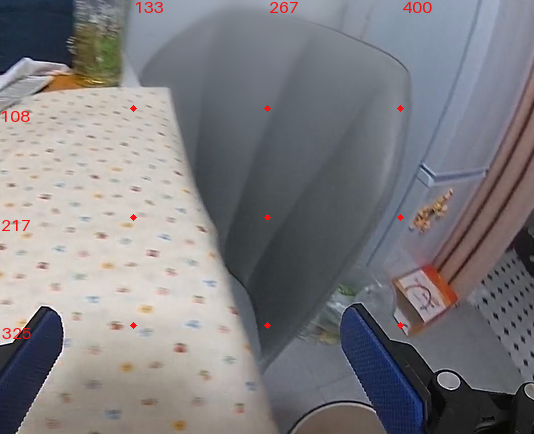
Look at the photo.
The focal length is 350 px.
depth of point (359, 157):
0.44 m
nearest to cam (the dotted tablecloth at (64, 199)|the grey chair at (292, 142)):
the dotted tablecloth
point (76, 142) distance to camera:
0.36 m
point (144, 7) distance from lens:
0.79 m
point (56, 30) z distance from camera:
0.46 m
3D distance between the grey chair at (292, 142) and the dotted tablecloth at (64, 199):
0.35 m
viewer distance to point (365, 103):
0.45 m
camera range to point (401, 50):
0.89 m
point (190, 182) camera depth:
0.37 m
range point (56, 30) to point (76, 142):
0.29 m
